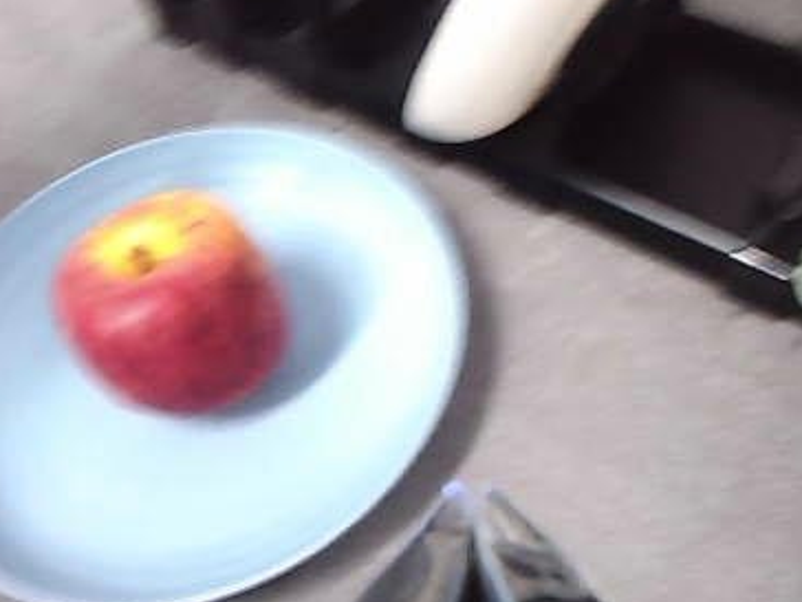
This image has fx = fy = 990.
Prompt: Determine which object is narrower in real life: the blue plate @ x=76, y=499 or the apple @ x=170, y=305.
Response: the apple

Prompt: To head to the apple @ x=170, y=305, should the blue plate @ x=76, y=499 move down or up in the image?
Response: up

